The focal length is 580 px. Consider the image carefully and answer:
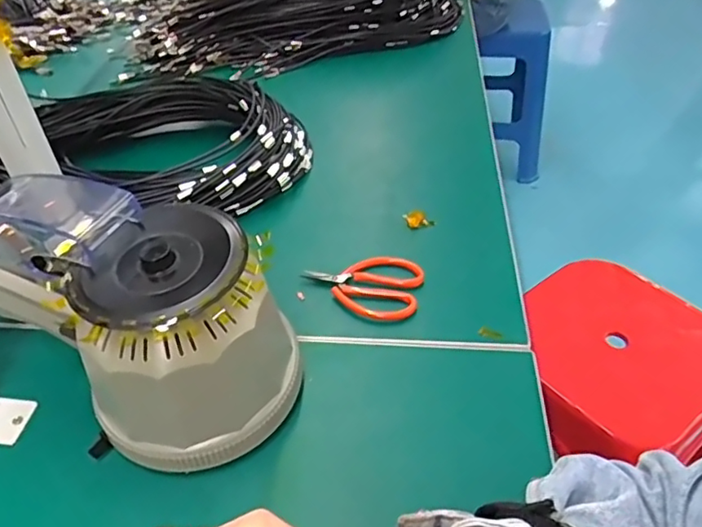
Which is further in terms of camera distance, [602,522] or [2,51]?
[2,51]

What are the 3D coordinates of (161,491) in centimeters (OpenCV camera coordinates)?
(-13.6, 16.3, 40.9)

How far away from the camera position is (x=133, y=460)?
0.424m

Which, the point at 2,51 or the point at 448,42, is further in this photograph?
the point at 448,42

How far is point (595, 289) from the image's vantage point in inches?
34.49

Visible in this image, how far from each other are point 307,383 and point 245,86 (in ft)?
1.368

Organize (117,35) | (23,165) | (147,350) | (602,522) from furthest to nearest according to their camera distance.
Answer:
(117,35) → (23,165) → (147,350) → (602,522)

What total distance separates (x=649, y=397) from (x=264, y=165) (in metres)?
0.651

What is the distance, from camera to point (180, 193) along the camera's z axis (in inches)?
23.56

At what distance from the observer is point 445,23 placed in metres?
1.016

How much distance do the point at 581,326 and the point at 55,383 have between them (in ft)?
2.355

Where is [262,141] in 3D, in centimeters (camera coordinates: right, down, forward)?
(-10.0, -13.6, 64.2)

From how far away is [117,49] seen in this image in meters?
1.011

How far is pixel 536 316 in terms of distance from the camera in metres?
0.893

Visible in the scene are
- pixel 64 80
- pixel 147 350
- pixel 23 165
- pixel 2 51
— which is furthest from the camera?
pixel 64 80

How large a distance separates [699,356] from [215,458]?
72.7cm

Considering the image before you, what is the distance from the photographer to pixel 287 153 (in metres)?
0.660

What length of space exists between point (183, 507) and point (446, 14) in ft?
3.103

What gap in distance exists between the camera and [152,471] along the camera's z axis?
0.417 metres

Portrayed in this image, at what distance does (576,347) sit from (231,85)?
0.620 metres

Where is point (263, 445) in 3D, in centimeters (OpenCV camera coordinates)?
(-6.7, 14.0, 44.2)

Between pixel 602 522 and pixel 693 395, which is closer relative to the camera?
pixel 602 522

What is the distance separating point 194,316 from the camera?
1.197 ft
